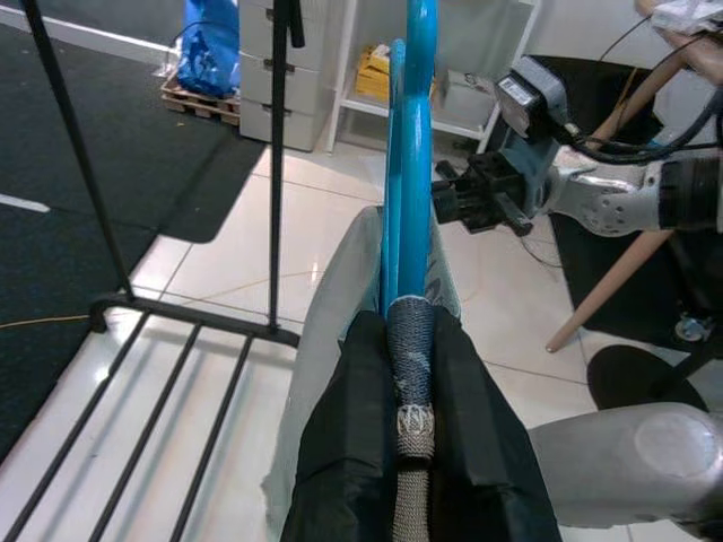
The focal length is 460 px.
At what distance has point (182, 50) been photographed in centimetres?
151.9

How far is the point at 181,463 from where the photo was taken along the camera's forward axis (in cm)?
83.0

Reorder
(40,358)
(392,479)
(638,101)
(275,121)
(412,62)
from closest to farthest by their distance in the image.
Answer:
(392,479), (412,62), (275,121), (40,358), (638,101)

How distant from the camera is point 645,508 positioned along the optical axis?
344 mm

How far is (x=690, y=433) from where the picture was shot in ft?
1.09

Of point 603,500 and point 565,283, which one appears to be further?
point 565,283

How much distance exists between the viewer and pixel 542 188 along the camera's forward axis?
362 mm

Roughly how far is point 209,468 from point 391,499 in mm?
901

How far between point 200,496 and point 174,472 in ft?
0.21

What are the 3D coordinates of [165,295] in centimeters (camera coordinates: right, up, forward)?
(-44.8, -6.0, 104.6)

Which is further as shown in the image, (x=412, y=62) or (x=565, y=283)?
(x=565, y=283)

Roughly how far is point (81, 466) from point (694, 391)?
4.740 feet

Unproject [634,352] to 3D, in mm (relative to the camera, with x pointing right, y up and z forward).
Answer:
(748, -231, 1248)

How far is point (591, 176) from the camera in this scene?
0.35 metres

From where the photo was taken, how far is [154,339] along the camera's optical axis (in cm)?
96.2

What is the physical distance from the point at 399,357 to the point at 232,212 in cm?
128.6

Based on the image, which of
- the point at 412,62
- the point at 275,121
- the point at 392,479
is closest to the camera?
the point at 392,479

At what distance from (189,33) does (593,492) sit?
1650 millimetres

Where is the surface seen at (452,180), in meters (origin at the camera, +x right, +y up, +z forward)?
(0.075, 0.074, 0.380)

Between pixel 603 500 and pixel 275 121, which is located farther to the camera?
pixel 275 121

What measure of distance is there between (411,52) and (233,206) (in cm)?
128.1

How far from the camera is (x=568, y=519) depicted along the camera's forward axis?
410mm

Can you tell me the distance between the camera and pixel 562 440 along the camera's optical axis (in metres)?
0.41
